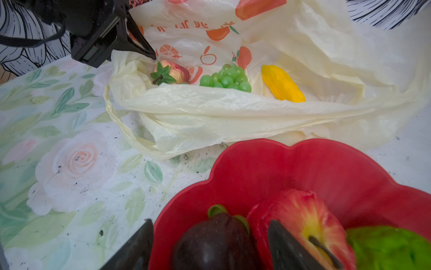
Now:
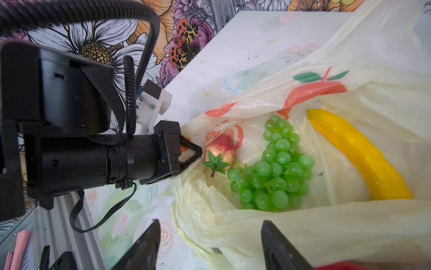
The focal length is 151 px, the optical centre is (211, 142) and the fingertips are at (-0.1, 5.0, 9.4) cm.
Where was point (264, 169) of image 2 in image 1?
[206, 81]
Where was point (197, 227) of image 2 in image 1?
[125, 94]
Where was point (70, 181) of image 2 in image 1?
out of view
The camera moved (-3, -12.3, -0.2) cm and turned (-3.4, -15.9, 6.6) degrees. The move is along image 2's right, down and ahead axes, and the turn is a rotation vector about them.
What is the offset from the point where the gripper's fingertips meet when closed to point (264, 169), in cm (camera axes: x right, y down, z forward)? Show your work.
In image 1: (206, 81)
Lens distortion: small
Without the rotation = (206, 81) rotated by (3.4, 15.9, -6.6) degrees = (241, 67)
Shift in y = 67 - 169 = -102 px
Pixels from centre = 67 - 142 = -75 px
Depth = (focal length · move down - pixels from centre · move ahead) / shift = (151 · (-12.3) - (-75) · (-0.2)) / (-102) = (-1857.3 - 15) / (-102) = -1872.3 / (-102) = 18.4 cm
Right of the camera ≈ 6.4 cm
Down from the camera ≈ 3.1 cm
From the fingertips = (right, down, depth) - fingertips = (6.4, 3.1, 18.4) - (-0.1, 5.0, 9.4) = (6.5, -1.9, 9.0) cm
If I closed now, would that point be between the fingertips? no
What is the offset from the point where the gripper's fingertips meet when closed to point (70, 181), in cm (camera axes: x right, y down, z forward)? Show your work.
In image 1: out of view, so can't triangulate
Depth by eye ≈ 14.2 cm
Right of the camera ≈ -13.3 cm
Down from the camera ≈ 3.3 cm
From the fingertips = (right, down, depth) - fingertips = (-13.3, 3.3, 14.2) - (-0.1, 5.0, 9.4) = (-13.2, -1.7, 4.8) cm
If I closed now, would that point be between the fingertips? no
